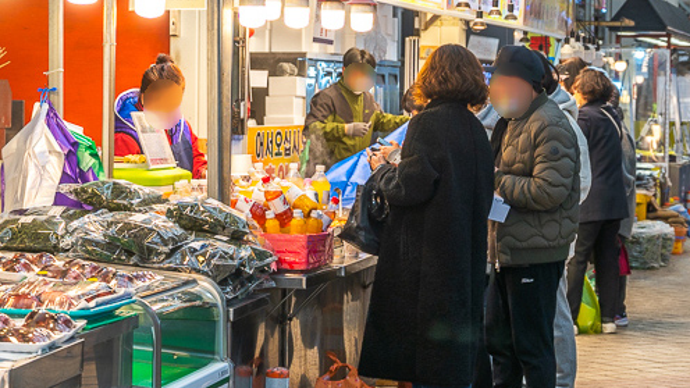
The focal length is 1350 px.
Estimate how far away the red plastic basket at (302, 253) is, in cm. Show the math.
Opposite edges: (264, 245), (333, 243)
Real size ≈ 28.7 cm
Apparent size = √((333 − 264)² + (245 − 243)²) = 69 px
Distance from the camera = focal length × real size / apparent size = 1350 × 28.7 / 69 = 561.5 cm
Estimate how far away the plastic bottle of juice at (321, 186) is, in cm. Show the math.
Opposite edges: (316, 166), (327, 207)
Real size ≈ 20.4 cm
Apparent size = √((327 − 316)² + (207 − 166)²) = 42 px
Distance from the camera = focal length × real size / apparent size = 1350 × 20.4 / 42 = 655.7 cm
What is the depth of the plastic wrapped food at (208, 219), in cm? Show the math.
Opposite edges: (165, 213), (251, 227)
Real size ≈ 34.4 cm
Apparent size = √((251 − 165)² + (227 − 213)²) = 87 px
Distance from the camera = focal length × real size / apparent size = 1350 × 34.4 / 87 = 533.8 cm
